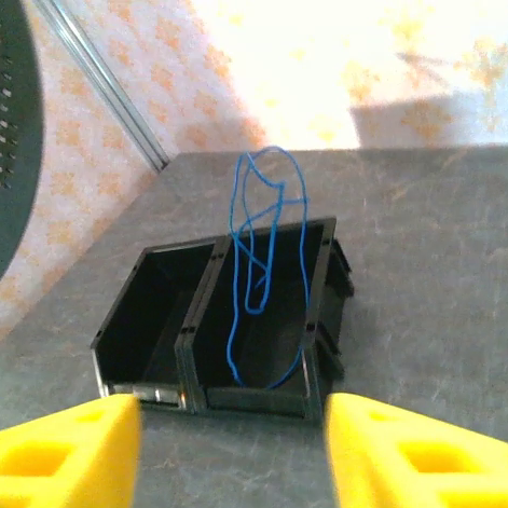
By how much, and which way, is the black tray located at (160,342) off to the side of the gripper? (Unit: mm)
left by 87 mm
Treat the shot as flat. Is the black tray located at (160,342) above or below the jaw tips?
above
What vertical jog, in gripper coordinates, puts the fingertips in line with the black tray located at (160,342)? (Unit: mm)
down by 239 mm
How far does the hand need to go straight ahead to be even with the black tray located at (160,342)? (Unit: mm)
336 mm
